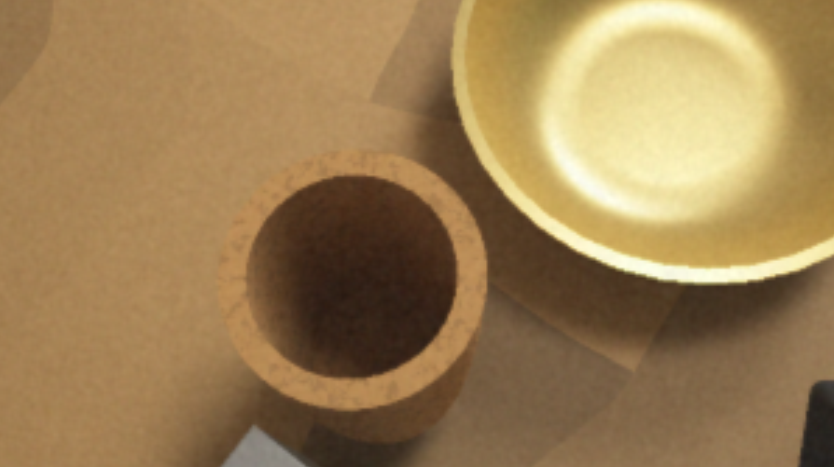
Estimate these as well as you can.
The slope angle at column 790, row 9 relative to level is 40°.
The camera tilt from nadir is 19°.
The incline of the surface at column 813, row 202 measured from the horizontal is 46°.
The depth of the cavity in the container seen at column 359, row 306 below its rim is 7 cm.
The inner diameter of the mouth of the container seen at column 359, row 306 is 4 cm.
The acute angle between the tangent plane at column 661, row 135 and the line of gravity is 90°.
